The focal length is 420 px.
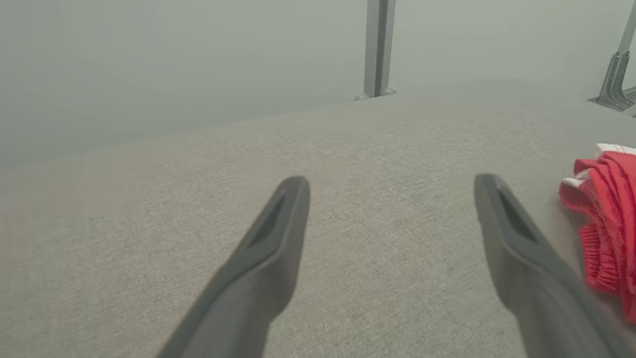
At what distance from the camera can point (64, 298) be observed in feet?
0.771

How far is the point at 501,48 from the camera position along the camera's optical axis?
37.73 inches

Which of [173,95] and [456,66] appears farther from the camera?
[456,66]

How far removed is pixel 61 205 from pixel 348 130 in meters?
0.228

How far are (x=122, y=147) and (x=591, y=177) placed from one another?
0.386 m

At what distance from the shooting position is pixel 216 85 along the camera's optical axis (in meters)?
0.711

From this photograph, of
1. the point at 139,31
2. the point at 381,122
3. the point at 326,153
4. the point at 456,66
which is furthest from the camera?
the point at 456,66

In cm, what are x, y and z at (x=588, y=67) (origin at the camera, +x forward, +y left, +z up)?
(116.9, -84.3, 35.1)

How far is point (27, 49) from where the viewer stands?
1.924ft

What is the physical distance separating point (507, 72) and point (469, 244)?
906mm

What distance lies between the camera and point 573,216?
0.278 metres

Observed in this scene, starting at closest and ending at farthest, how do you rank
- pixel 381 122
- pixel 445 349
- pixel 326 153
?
pixel 445 349
pixel 326 153
pixel 381 122

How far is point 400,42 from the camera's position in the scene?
824 mm

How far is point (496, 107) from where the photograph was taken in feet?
1.506

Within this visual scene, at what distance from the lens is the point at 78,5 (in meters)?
0.583

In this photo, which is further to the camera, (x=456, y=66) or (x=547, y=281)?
(x=456, y=66)

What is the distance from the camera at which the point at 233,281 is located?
0.253ft

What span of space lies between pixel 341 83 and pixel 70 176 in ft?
1.805

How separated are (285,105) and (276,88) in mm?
36

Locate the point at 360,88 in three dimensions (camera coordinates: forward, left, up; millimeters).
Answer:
(836, -85, 185)

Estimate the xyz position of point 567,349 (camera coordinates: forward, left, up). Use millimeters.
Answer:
(58, -37, -26)

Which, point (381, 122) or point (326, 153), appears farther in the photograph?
point (381, 122)

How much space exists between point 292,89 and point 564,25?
2.597 feet
